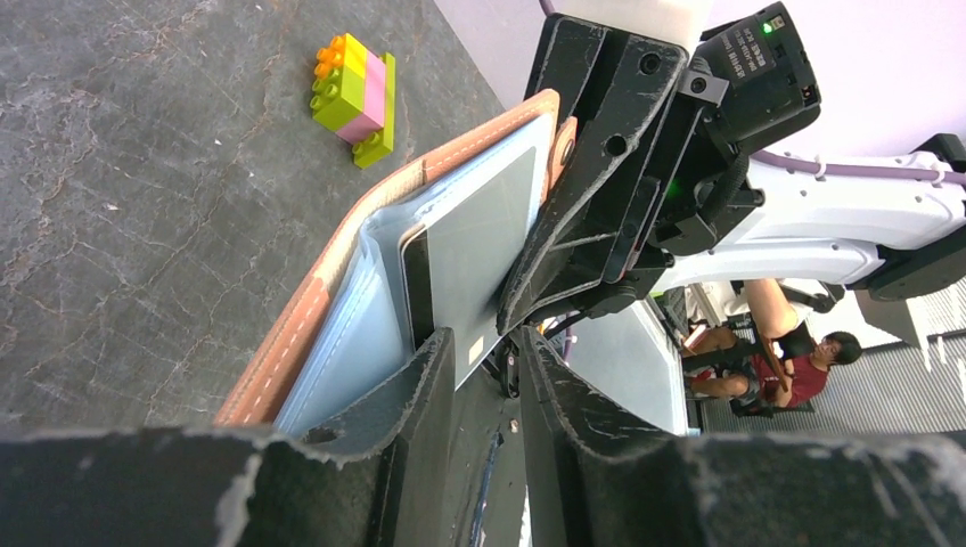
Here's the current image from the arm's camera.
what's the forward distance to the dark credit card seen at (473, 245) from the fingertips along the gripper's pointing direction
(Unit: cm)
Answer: 1.2
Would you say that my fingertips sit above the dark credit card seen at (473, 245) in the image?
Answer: No.
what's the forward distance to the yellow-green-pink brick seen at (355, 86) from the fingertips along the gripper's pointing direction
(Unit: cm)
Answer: 23.9
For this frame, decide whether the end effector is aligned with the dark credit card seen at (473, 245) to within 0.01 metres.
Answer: No.
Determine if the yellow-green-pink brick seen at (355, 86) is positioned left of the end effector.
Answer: Yes.
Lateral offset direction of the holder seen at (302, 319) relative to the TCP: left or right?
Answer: left
